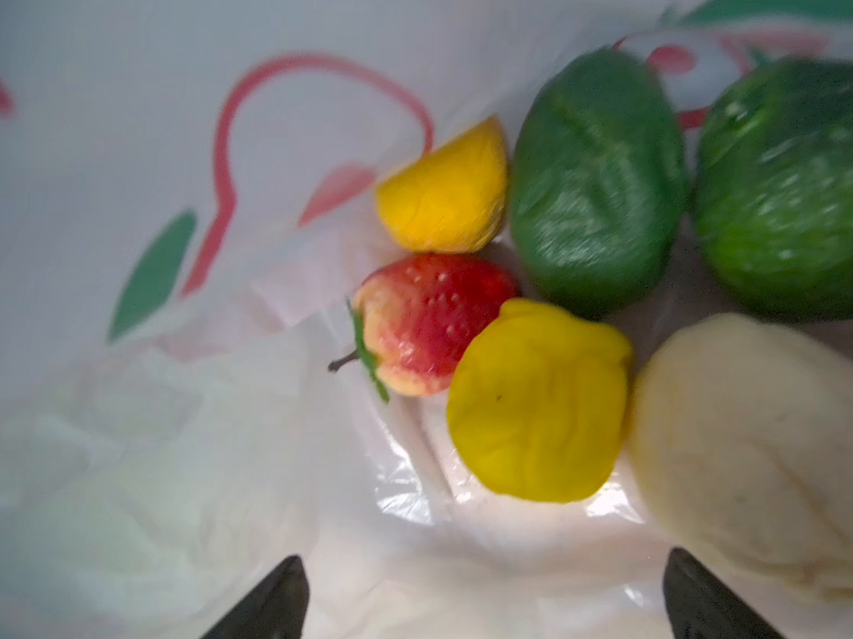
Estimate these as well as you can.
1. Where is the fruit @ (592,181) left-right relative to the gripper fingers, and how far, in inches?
1.5 inches to the right
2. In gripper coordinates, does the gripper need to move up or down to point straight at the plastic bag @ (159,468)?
Down
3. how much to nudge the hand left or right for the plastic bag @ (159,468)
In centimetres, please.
22.5 centimetres to the left
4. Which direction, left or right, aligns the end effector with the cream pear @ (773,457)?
Right
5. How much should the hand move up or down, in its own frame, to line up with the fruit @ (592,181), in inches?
3.0 inches up
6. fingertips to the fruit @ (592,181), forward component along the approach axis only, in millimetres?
70 millimetres
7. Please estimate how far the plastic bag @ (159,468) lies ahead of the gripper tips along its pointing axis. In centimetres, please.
15.0 centimetres
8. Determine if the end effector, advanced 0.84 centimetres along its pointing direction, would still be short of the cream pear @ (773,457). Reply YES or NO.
YES
